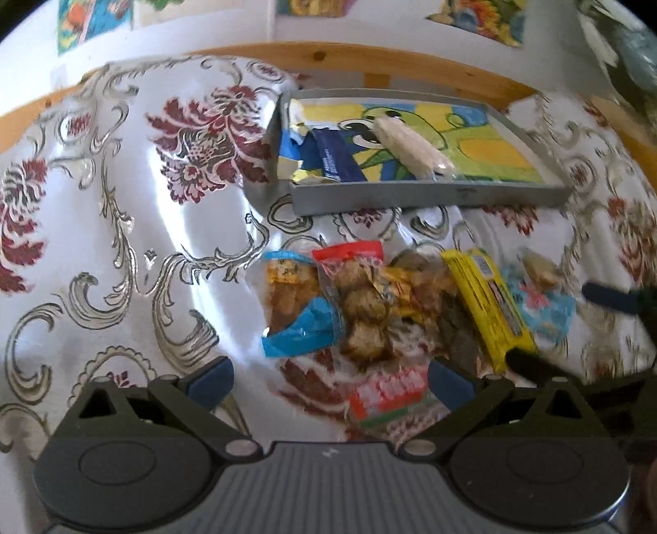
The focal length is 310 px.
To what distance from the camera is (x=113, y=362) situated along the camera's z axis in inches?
6.20

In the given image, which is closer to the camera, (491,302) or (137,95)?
(491,302)

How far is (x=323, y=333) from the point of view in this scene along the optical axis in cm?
21.0

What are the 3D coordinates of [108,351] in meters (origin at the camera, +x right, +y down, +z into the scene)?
(-0.149, 0.044, 0.160)

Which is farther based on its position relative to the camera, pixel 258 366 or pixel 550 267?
pixel 550 267

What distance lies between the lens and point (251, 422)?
14.5 centimetres

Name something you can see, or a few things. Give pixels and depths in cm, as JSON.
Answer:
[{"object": "blue-trimmed bag", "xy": [292, 304], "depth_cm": 21.6}, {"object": "red-and-white pack", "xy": [388, 392], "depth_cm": 18.4}]

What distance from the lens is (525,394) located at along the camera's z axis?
3.02 inches

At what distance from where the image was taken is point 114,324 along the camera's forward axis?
176mm

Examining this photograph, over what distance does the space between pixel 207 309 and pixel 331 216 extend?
0.142 meters

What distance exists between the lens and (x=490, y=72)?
0.422 metres

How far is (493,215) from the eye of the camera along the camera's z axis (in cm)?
29.0

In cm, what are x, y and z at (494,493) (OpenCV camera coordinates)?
(3.0, 3.8, 4.0)

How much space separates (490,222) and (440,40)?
1.480 feet

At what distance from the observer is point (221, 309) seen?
0.201m

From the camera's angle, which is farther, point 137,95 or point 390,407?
point 137,95

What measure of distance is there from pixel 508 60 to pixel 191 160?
67.0cm

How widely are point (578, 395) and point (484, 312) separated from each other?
0.470 ft
